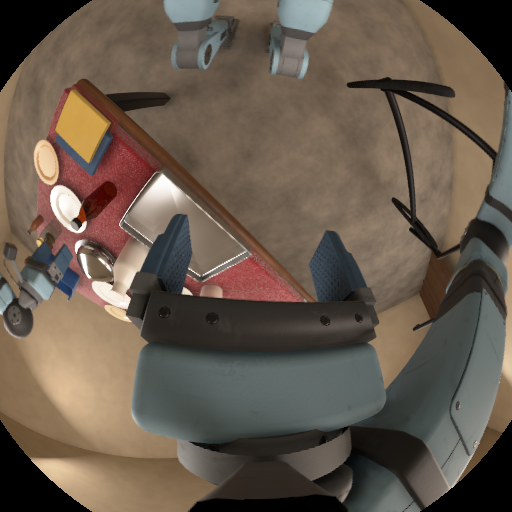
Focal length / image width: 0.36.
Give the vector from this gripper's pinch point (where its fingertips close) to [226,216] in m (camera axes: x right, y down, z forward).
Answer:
(-0.098, -0.121, 0.463)

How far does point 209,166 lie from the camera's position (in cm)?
109.9

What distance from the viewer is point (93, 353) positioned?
2061 millimetres

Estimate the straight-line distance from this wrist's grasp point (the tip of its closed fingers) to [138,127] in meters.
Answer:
0.54

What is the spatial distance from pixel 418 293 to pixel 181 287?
172.06 inches

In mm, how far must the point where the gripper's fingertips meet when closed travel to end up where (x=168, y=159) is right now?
479

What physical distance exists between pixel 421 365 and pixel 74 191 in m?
0.84

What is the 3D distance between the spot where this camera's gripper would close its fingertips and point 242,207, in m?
1.28

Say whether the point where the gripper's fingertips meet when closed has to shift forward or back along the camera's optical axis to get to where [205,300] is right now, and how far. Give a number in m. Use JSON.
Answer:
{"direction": "back", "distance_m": 0.066}

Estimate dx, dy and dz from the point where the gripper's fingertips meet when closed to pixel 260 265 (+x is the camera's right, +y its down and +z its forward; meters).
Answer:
(0.017, 0.046, 0.557)

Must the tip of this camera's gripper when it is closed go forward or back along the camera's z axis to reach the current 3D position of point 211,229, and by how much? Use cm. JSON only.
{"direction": "forward", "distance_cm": 41.0}

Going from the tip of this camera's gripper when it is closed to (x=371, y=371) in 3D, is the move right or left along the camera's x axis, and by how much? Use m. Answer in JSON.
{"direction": "right", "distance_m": 0.044}

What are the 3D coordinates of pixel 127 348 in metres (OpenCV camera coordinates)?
(-2.592, 1.866, 2.725)

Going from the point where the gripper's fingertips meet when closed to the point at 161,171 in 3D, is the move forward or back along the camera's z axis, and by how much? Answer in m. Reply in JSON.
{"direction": "forward", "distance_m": 0.237}

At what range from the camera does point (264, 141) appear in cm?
99.1

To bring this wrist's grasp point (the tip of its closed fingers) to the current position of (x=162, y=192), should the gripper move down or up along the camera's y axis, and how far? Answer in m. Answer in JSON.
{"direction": "up", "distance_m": 0.164}

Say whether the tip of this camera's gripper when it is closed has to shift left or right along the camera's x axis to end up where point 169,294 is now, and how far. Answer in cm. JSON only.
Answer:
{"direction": "left", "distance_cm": 3.3}

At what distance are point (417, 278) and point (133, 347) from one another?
5.52 meters

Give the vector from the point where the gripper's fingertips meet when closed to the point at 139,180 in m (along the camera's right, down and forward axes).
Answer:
(-0.322, -0.198, 0.275)

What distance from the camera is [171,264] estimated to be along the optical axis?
3.39 inches
